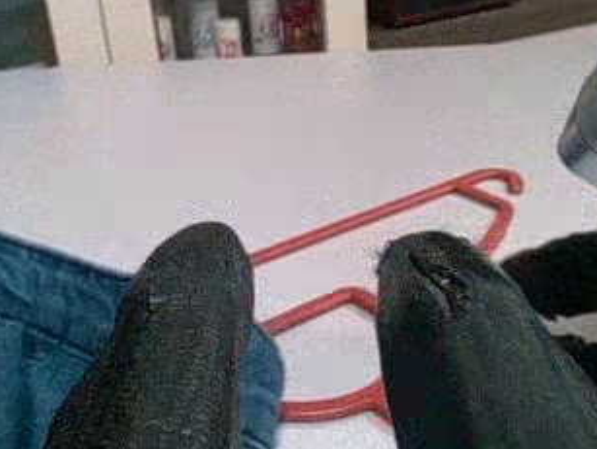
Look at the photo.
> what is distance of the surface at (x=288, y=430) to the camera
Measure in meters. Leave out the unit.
0.259
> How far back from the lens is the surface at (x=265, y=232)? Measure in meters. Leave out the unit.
0.395
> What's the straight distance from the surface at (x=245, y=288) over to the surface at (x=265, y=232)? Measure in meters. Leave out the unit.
0.306
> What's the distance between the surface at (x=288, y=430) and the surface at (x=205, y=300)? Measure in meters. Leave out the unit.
0.191
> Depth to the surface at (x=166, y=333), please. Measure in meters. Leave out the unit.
0.071
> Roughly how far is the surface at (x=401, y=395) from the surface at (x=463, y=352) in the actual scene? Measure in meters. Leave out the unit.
0.018
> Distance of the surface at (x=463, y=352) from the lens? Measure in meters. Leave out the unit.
0.073
